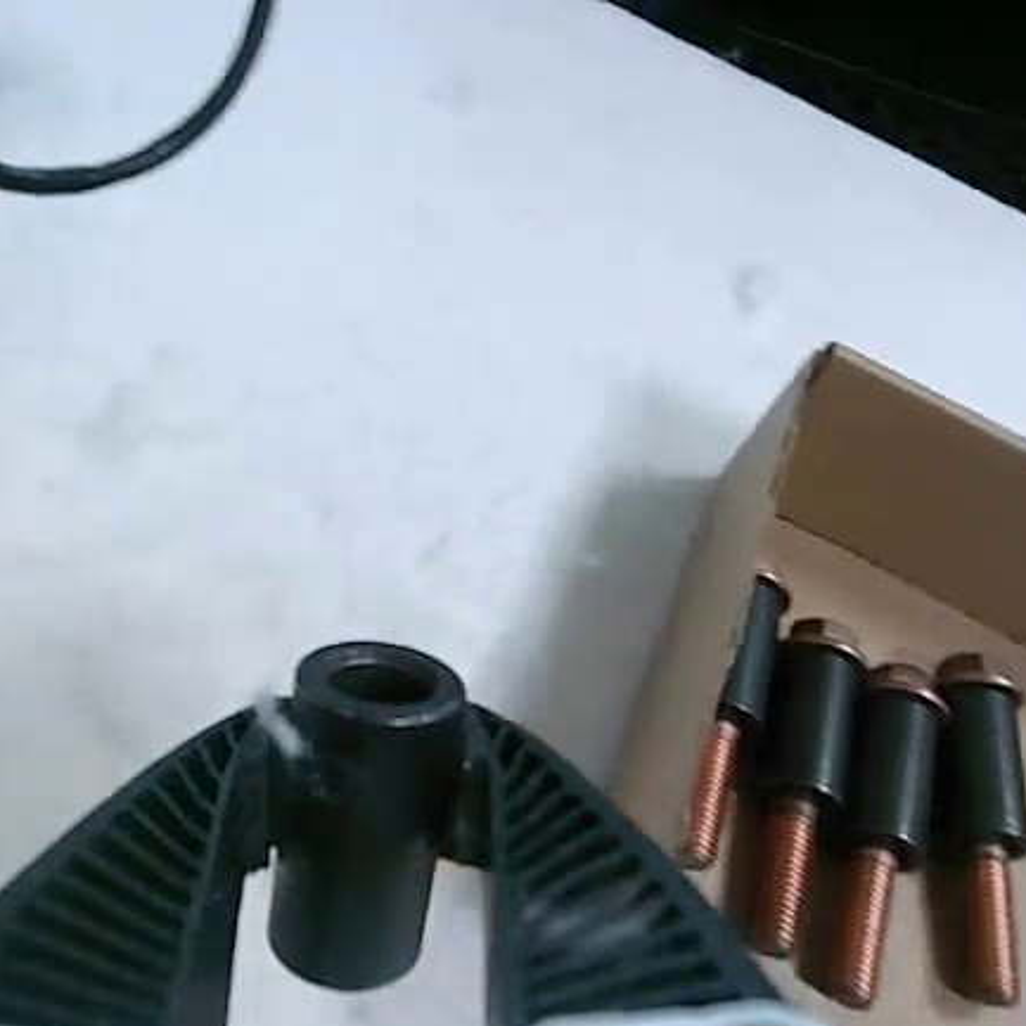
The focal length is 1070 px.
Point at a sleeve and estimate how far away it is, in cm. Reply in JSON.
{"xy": [366, 830], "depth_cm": 12.2}
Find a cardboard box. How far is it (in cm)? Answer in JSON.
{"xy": [946, 486], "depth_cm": 24.6}
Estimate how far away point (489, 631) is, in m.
0.234
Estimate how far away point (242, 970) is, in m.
0.185
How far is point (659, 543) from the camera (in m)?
0.260
